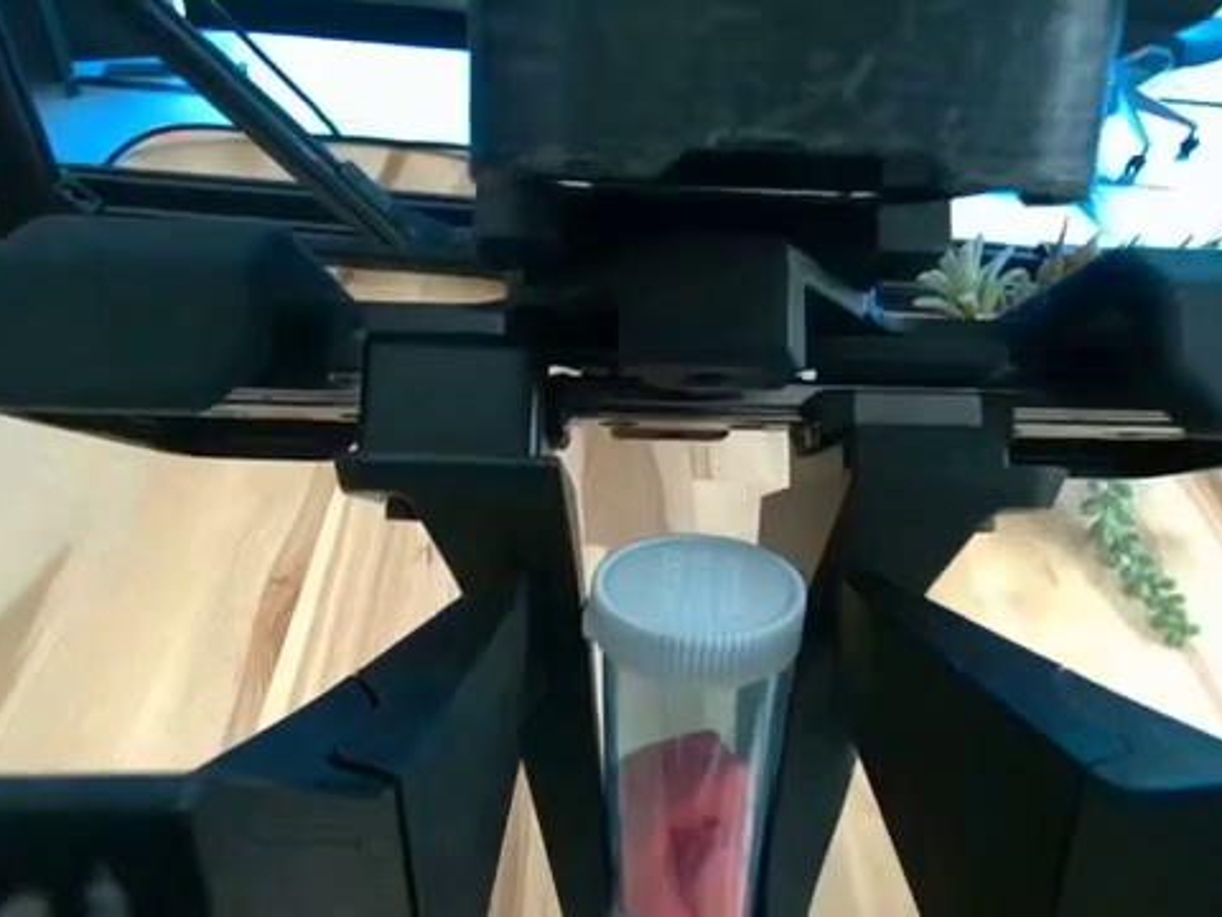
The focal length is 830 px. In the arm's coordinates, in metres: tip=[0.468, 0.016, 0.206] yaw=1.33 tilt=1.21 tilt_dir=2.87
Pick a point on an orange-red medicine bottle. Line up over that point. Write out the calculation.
Orange-red medicine bottle: pixel (681, 762)
Spot straight below the gripper: below the picture
Offset right in the picture ≈ -0.001 m
Offset up in the picture ≈ -0.018 m, after correcting for the viewing angle (in raw pixels, the point is above the landing spot)
Picture right, in the arm's axes = (cos(yaw), sin(yaw)) = (cos(1.33), sin(1.33)) = (0.238, 0.971)
Picture up, in the arm's axes = (-sin(yaw), cos(yaw)) = (-0.971, 0.238)
Move = offset right × picture right + offset up × picture up = -0.001 × (0.238, 0.971) + (-0.018) × (-0.971, 0.238) = (0.017, -0.005) m
Target = tip + move = (0.468, 0.016) + (0.017, -0.005) = (0.485, 0.011) m
Distance to move = √(0.017² + (-0.005)²) = 0.018 m
Already lined up (within 0.02 m)? 0.018 < 0.02, so yes
